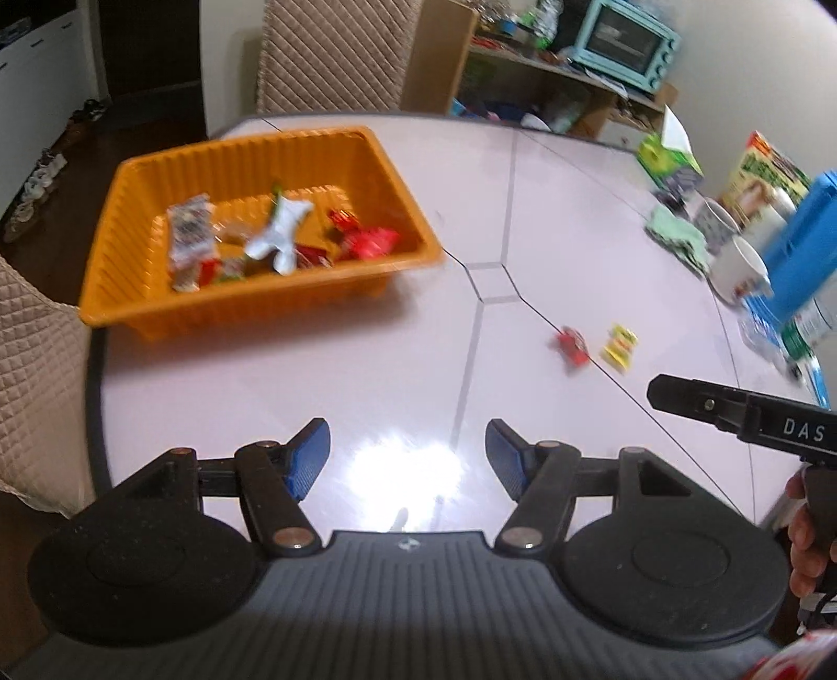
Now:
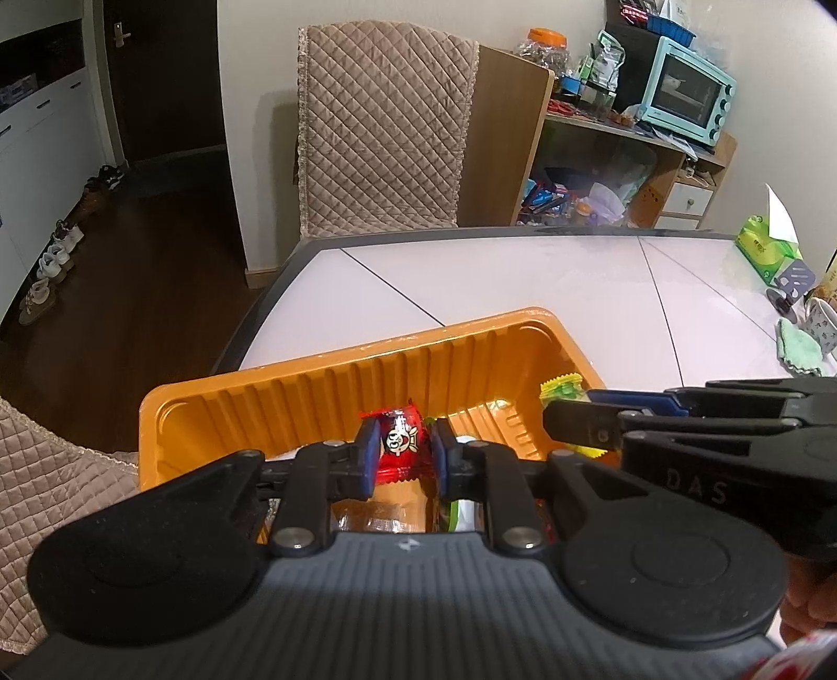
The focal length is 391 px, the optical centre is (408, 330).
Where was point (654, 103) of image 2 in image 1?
[589, 47]
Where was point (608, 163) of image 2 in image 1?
[548, 100]
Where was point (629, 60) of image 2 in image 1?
[568, 10]
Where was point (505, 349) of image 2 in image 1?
[334, 148]
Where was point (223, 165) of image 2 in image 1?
[199, 98]
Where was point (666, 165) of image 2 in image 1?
[599, 103]
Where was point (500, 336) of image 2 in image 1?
[330, 139]
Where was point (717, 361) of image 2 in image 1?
[559, 208]
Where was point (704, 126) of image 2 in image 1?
[643, 73]
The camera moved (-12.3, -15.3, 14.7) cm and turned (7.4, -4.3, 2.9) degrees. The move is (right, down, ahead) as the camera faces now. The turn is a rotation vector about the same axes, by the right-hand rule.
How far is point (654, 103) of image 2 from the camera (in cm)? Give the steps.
Match in image 1: (589, 47)
Lens distortion: too large to triangulate
Estimated depth ≈ 85.3 cm
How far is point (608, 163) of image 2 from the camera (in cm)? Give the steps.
Match in image 1: (548, 100)
Lens distortion: too large to triangulate
Estimated depth ≈ 120.9 cm
